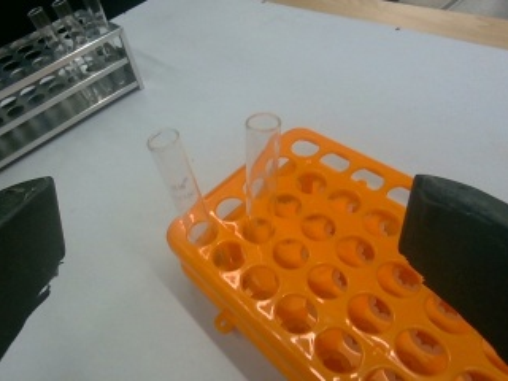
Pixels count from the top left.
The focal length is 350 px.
If I flick the test tube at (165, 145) sideways toward whichever left-or-right border of the image is farthest, does it go right or left?
Options: right | left
right
Nudging the test tube so it sits nearer the image's vertical centre line means moving it which way, left or right?
Options: right | left
right
